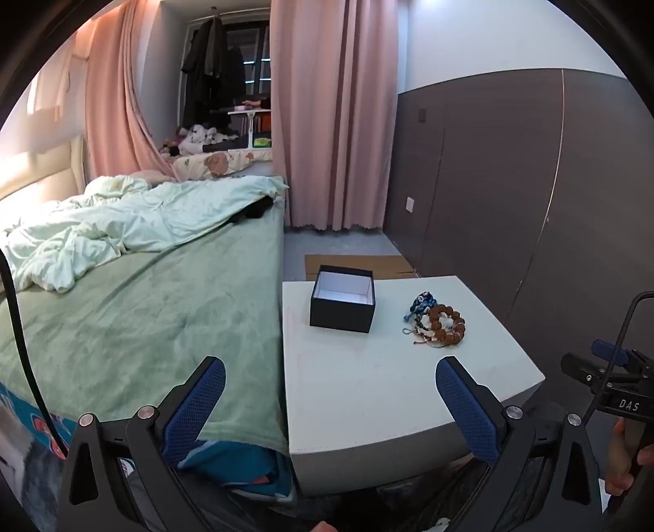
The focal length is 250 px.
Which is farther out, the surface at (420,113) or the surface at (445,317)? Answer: surface at (420,113)
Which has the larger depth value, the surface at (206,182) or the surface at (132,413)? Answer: surface at (206,182)
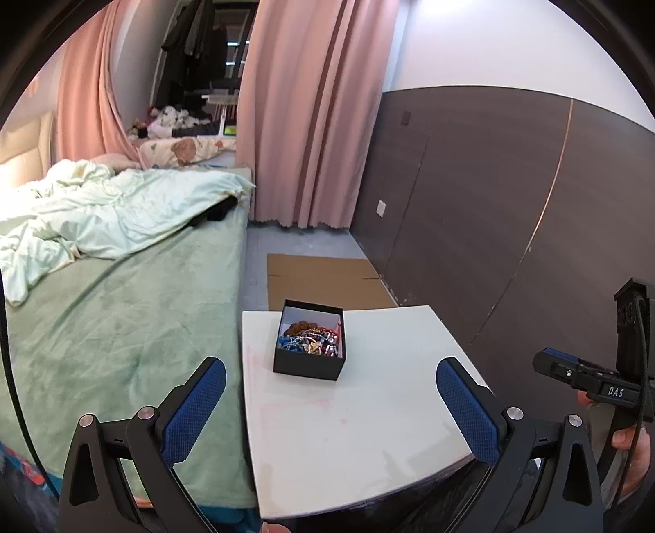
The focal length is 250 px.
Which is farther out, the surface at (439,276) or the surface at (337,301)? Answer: surface at (337,301)
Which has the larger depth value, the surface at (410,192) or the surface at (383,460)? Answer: surface at (410,192)
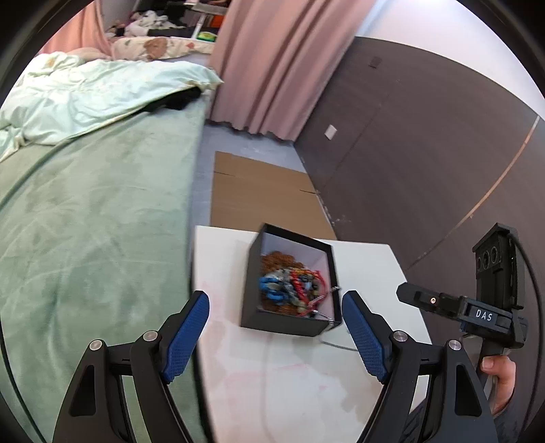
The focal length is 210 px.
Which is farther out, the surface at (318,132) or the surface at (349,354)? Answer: surface at (318,132)
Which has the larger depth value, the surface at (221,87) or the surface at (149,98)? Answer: surface at (221,87)
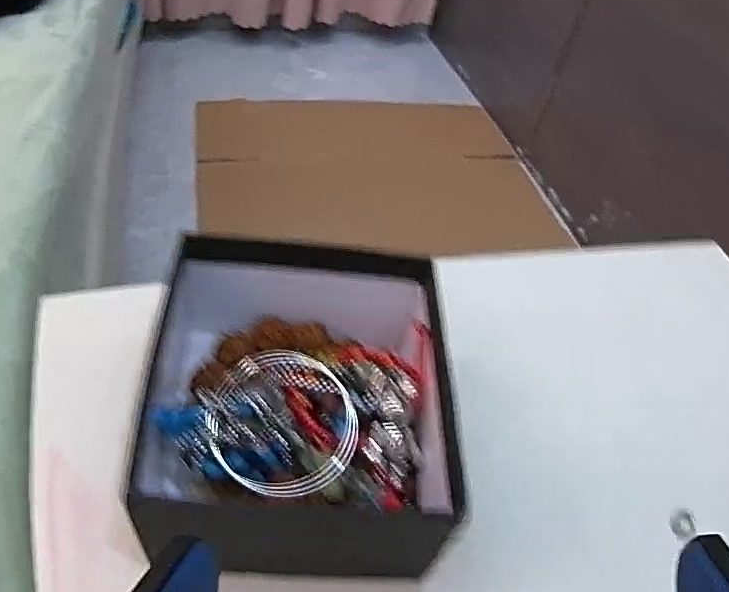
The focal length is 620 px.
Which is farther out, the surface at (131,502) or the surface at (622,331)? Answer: surface at (622,331)
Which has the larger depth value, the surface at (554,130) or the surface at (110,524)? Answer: surface at (554,130)
